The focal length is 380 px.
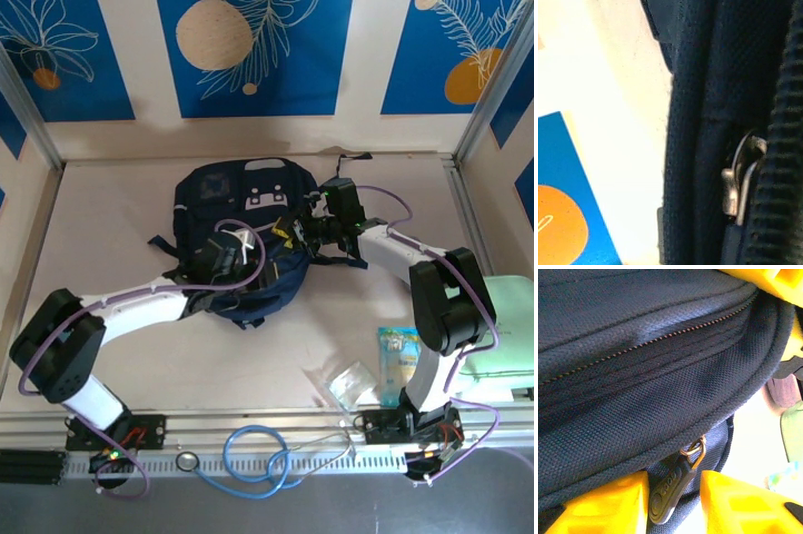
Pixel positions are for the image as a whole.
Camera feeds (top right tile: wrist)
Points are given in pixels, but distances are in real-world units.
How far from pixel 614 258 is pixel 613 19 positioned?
1.414 feet

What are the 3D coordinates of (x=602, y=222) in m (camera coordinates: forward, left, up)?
(0.715, 0.125, -0.169)

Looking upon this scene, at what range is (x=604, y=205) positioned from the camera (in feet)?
2.354

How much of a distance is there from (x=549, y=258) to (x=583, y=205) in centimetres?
10.9

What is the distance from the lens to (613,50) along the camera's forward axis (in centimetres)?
74.5

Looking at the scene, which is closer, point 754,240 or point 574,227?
point 754,240

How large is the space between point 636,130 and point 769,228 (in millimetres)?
700

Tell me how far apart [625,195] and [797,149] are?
0.698 m

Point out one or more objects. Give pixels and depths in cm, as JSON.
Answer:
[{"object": "metal slider", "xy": [740, 178], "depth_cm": 5.7}]

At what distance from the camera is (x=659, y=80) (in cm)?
53.3

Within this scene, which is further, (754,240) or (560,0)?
(560,0)

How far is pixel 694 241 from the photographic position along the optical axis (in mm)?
61

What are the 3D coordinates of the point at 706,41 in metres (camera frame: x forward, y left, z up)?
(0.059, -0.006, 0.014)

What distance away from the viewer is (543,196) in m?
0.693

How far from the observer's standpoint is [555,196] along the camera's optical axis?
0.698m

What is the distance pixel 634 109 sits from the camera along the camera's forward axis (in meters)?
0.746

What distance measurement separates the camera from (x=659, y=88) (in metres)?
0.541
